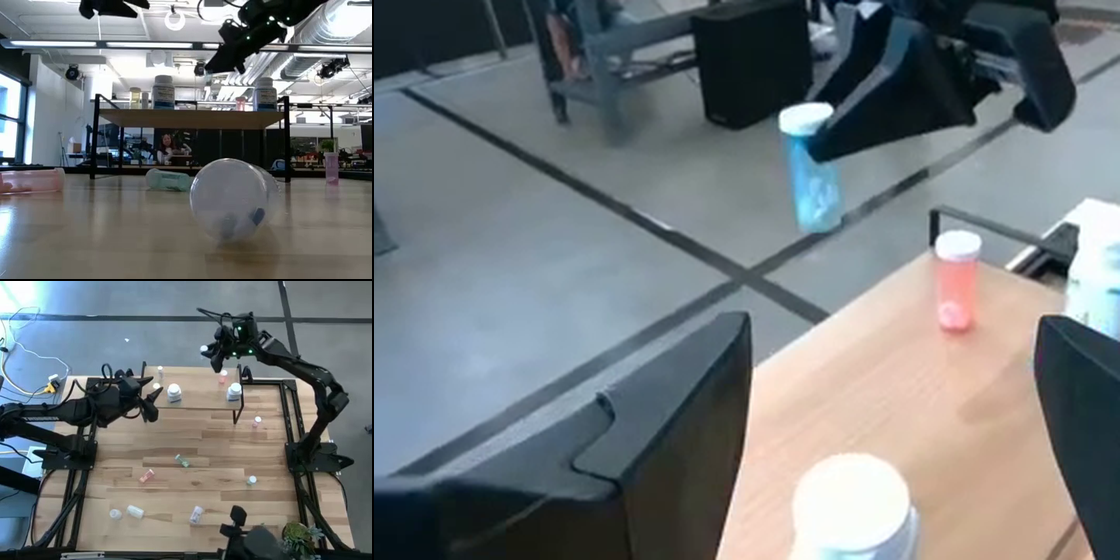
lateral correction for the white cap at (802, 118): left
